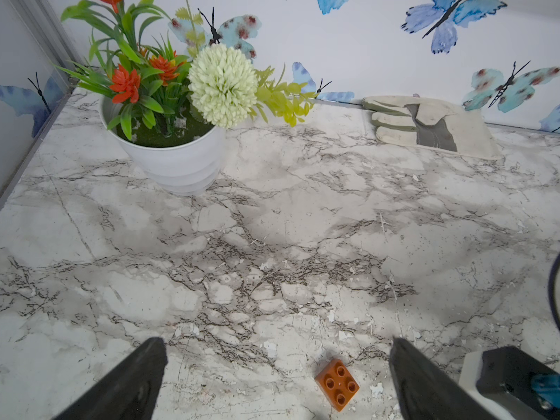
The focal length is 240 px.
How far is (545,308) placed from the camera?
0.330m

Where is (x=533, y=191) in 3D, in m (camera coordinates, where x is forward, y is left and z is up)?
(0.422, -0.441, 0.029)

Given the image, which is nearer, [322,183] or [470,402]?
[470,402]

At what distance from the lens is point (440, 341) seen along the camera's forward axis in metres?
0.293

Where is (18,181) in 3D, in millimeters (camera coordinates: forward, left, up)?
(309, 353, 36)

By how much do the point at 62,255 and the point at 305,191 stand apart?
0.323 m

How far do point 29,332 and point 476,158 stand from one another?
0.685 meters

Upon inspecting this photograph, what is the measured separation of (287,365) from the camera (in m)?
0.260

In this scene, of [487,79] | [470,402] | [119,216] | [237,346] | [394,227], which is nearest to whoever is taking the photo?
[470,402]

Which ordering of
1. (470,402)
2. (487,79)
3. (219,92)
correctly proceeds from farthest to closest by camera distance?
1. (487,79)
2. (219,92)
3. (470,402)

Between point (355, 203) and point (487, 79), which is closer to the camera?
point (355, 203)

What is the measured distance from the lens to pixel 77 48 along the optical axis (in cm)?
41.5

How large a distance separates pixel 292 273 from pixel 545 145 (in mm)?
571

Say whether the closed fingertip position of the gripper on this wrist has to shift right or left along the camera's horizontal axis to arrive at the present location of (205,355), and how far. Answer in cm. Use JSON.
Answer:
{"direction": "left", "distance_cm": 7.9}

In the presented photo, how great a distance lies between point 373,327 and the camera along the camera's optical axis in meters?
0.290

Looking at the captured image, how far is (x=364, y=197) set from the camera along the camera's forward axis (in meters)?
0.371

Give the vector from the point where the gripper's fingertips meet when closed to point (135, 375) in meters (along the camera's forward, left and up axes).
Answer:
(-0.020, 0.045, 0.002)

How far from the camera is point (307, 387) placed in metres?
0.253

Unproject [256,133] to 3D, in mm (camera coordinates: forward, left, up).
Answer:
(402, 40, 121)

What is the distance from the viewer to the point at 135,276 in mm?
276

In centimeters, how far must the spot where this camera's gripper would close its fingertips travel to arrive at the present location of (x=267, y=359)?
19.5

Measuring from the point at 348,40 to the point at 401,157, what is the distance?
0.205 m

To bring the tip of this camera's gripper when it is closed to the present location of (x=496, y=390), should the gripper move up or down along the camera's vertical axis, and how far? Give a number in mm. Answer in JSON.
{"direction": "down", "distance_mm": 45}

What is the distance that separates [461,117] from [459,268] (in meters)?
0.301

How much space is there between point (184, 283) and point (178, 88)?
202 millimetres

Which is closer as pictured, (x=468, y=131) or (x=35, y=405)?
(x=35, y=405)

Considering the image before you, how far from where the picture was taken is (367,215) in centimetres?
35.8
